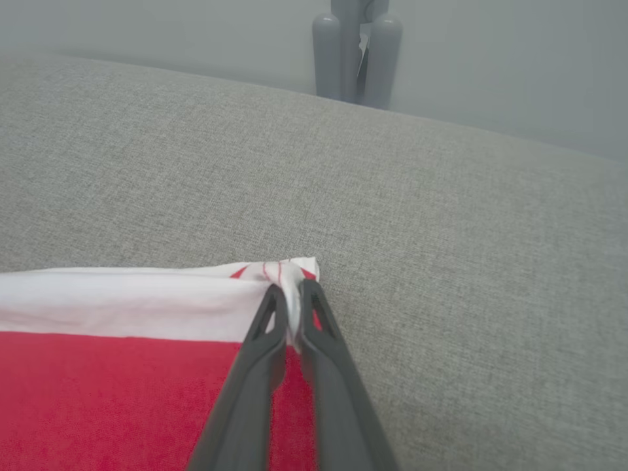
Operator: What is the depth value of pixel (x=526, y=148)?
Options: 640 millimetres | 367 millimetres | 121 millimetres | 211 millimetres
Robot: 211 millimetres
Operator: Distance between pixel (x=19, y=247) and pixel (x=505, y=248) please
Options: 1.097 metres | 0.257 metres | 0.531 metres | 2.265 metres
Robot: 0.257 metres
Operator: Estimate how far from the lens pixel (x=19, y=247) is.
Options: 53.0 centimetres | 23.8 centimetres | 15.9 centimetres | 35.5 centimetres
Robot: 15.9 centimetres
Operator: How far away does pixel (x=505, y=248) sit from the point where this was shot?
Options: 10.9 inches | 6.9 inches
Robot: 6.9 inches
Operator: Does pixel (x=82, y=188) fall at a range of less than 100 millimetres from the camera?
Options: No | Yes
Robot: No
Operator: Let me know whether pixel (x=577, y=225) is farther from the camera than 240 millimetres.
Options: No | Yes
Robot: No
